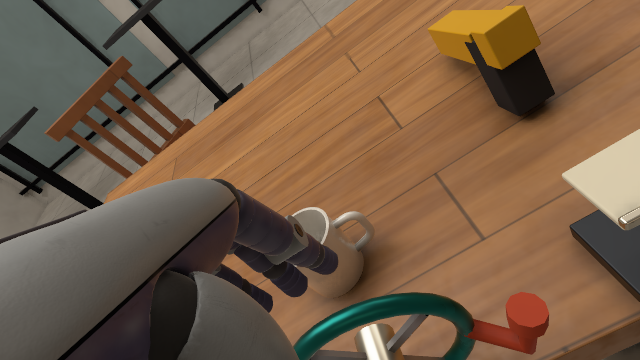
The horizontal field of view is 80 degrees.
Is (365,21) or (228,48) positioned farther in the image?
(228,48)

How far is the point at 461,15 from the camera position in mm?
565

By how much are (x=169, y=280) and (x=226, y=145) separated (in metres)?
0.961

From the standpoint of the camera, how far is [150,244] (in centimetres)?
7.9

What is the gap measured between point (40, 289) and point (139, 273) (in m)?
0.017

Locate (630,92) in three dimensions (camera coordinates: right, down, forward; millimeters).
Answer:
(357, -101, 436)

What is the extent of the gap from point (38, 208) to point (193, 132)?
5340 mm

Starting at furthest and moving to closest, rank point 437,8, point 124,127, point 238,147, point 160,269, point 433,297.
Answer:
point 124,127, point 238,147, point 437,8, point 433,297, point 160,269

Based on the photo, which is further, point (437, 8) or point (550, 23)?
point (437, 8)

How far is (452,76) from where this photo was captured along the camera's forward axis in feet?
2.103

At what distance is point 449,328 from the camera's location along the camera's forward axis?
38.9cm

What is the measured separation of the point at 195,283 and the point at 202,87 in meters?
4.797

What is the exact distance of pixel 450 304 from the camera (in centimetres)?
28.3

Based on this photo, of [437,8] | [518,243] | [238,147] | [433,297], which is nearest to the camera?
[433,297]

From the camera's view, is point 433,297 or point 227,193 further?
point 433,297

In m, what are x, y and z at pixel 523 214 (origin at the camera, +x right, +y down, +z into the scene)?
(0.225, 0.038, 0.419)

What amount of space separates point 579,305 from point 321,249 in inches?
10.95

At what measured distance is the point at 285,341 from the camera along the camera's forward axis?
88mm

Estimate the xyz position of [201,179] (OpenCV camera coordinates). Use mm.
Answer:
(-39, 0, 125)

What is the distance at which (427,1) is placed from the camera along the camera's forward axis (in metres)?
0.860

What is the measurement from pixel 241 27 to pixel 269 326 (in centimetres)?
485.3

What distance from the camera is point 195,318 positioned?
0.075 meters

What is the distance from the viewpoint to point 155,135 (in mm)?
4421
